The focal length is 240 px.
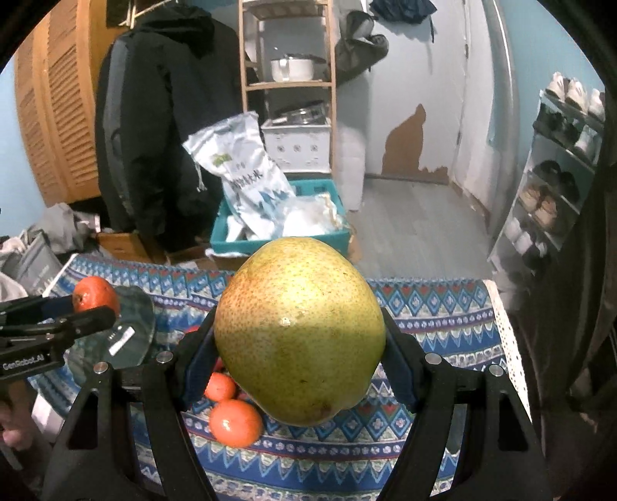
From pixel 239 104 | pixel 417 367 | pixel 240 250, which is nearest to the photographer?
pixel 417 367

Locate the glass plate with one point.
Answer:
(130,339)

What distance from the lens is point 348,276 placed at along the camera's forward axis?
0.09 m

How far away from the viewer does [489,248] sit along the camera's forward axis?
992 mm

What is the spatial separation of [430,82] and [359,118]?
2.524 ft

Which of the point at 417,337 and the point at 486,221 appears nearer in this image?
the point at 417,337

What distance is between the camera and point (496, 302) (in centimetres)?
32.8

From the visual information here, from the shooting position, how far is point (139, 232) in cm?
63.8

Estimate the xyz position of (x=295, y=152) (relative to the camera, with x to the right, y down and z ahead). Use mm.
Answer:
(-9, -312, 725)

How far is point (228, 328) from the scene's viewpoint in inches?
3.27

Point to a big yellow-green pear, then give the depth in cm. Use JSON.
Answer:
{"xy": [301, 331], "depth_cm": 7.3}

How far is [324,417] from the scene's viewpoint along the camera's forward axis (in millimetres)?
72

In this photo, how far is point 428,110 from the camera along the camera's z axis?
1208 millimetres

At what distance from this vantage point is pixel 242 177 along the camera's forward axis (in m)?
0.60

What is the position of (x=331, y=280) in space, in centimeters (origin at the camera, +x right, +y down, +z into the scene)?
(1.2, 1.1, 8.3)

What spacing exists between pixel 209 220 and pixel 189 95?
1.340 ft

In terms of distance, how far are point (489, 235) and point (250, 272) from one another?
1.51m

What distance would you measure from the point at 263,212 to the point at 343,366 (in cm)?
58.2

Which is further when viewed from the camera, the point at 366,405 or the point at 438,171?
the point at 438,171
